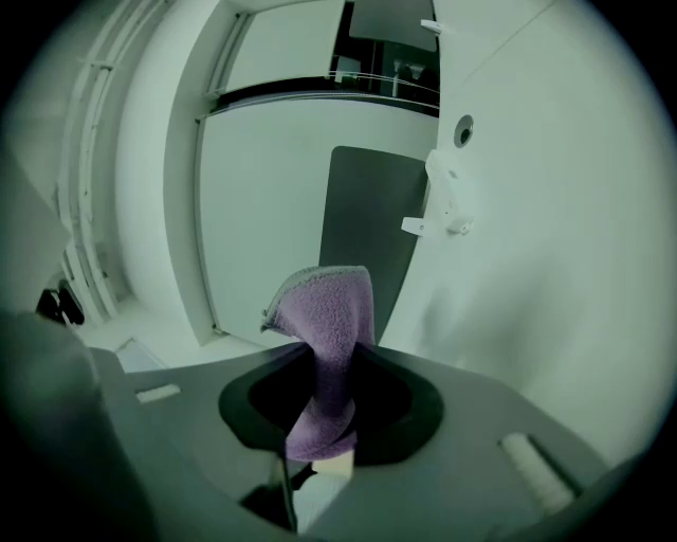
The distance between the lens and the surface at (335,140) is 19.0 inches.
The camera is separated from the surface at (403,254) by 16.3 inches.
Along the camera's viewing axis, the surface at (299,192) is 22.4 inches out.
